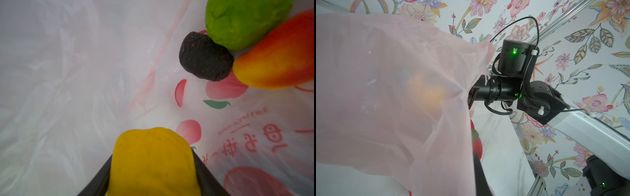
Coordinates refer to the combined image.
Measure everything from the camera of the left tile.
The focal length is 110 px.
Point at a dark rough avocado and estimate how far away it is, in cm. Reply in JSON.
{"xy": [205, 57], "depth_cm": 14.8}
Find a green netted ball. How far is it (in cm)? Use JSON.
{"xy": [241, 22], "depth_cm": 10.2}
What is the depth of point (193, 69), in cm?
16.1
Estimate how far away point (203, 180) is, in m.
0.075
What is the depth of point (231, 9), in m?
0.100
